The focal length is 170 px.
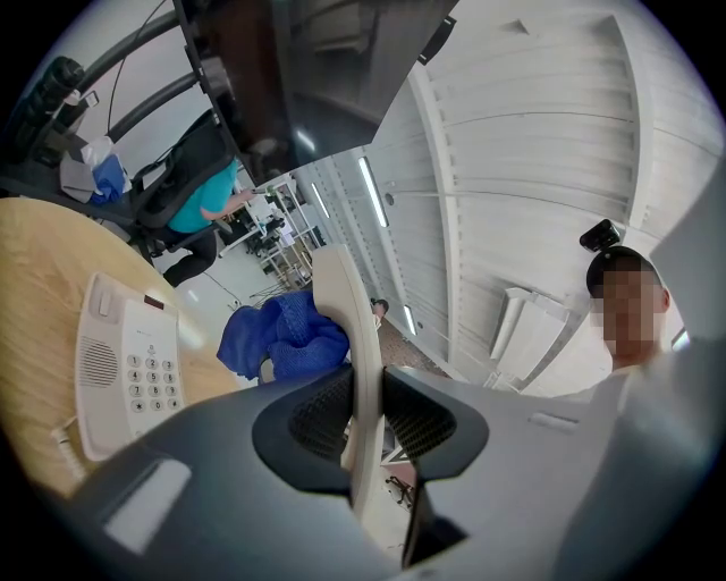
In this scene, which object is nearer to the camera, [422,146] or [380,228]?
[422,146]

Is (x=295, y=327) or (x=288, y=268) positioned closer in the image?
(x=295, y=327)

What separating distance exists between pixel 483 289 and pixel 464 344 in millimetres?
1595

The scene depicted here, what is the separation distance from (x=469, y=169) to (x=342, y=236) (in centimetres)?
384.5

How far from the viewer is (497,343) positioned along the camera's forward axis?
79.42 inches

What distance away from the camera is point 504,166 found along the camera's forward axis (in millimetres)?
1171

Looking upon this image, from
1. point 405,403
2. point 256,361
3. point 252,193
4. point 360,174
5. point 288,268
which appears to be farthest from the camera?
point 288,268

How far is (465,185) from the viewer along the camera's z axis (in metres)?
1.64

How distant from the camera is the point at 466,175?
5.098 ft

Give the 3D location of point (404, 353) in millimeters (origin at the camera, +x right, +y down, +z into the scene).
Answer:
(1026, 1812, 4235)

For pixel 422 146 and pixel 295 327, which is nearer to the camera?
pixel 295 327

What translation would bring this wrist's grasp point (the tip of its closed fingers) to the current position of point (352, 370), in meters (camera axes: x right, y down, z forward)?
(-0.016, 0.002, -0.008)

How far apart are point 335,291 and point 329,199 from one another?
16.774ft

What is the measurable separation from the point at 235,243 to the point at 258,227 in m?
0.46

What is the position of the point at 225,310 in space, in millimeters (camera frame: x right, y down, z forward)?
(-1527, 285, 1553)

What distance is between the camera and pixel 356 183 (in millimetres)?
3463

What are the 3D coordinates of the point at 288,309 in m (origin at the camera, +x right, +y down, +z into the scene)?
(-0.048, 0.016, 0.102)

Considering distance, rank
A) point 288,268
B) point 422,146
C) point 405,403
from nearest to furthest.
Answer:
point 405,403, point 422,146, point 288,268

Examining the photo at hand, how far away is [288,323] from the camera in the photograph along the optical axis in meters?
0.10

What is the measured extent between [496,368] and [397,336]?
2504 millimetres

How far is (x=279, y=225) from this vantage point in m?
3.24

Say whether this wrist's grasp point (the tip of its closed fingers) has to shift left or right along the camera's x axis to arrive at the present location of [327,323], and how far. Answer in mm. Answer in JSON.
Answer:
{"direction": "left", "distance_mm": 32}

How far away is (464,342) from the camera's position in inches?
124.47

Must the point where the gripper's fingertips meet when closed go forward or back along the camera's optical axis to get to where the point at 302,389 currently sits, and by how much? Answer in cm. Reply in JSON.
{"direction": "back", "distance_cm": 3.8}

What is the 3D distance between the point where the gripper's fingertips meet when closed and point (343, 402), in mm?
34

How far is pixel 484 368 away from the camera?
9.418 ft

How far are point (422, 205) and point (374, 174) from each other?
118.7 centimetres
